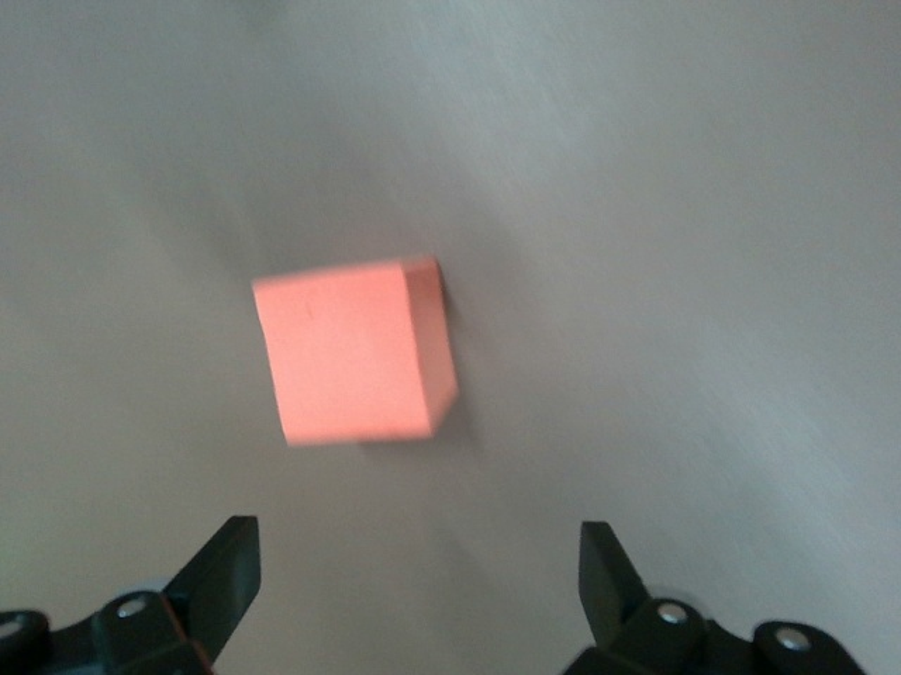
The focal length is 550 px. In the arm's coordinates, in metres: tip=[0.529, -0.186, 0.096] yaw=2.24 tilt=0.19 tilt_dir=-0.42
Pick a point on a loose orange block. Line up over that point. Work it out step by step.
Loose orange block: at (354, 356)
Going straight down, the gripper lands at: (469, 435)
Gap right in the image ≈ -0.034 m
Gap up in the image ≈ 0.049 m
Image right, in the arm's axes = (cos(yaw), sin(yaw)) = (cos(2.24), sin(2.24)) = (-0.620, 0.784)
Image up, in the arm's axes = (-sin(yaw), cos(yaw)) = (-0.784, -0.620)
Move = gap right * image right + gap up * image up = -0.034 * (-0.620, 0.784) + 0.049 * (-0.784, -0.620) = (-0.017, -0.057) m
Target = tip + move = (0.529, -0.186) + (-0.017, -0.057) = (0.512, -0.243) m
Length of the move = sqrt((-0.017)^2 + (-0.057)^2) = 0.059 m
Lined up to begin with (within 0.02 m)? 0.059 >= 0.02, so no
